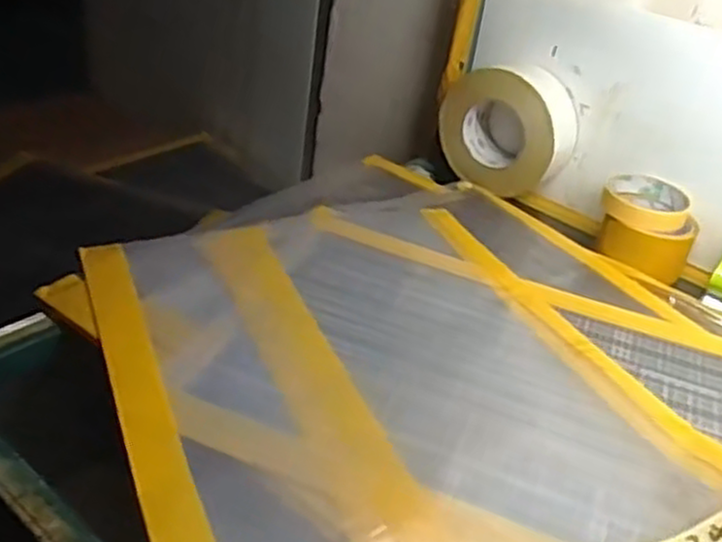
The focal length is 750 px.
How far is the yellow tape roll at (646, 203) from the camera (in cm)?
77.0
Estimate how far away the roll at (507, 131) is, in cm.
84.7
